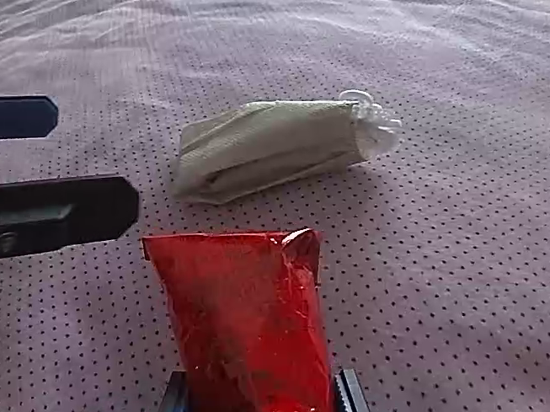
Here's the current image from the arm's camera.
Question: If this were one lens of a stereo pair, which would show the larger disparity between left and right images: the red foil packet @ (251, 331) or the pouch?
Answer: the red foil packet

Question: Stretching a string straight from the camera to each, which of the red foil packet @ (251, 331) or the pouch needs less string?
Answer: the red foil packet

